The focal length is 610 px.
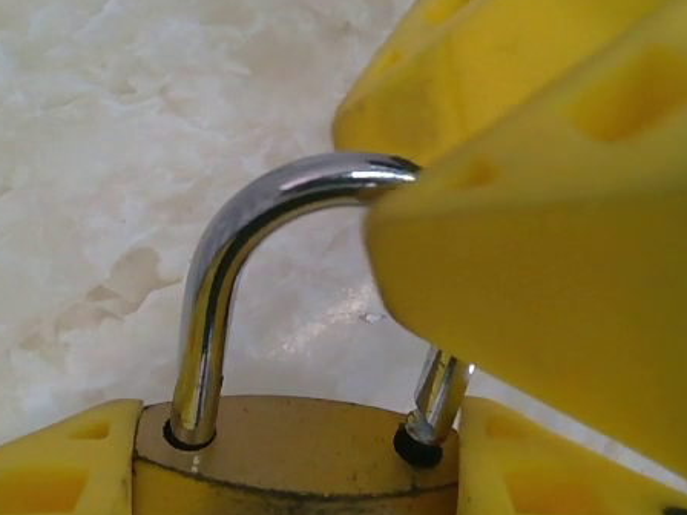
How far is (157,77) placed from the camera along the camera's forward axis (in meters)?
0.328

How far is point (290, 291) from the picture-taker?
0.320 m

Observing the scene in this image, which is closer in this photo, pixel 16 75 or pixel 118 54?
pixel 16 75

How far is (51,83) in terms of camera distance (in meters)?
0.303

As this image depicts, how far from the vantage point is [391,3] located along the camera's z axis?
0.414 metres

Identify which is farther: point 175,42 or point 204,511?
point 175,42

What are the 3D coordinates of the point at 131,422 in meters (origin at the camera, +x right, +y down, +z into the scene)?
(-0.031, 0.024, 0.085)

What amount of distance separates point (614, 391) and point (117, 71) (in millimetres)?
326

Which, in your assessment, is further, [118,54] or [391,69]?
[118,54]

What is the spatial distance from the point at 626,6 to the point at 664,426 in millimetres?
64

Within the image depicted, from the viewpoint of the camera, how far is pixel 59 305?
27.3 centimetres

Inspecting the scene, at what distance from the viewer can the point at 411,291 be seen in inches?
2.53

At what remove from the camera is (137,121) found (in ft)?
1.036

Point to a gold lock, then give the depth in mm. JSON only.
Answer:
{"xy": [298, 475], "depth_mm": 76}

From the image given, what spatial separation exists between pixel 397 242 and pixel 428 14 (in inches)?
2.05

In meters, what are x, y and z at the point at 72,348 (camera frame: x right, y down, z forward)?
(-0.125, 0.042, 0.270)

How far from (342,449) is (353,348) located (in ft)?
0.792

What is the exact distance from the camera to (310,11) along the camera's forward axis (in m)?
0.385
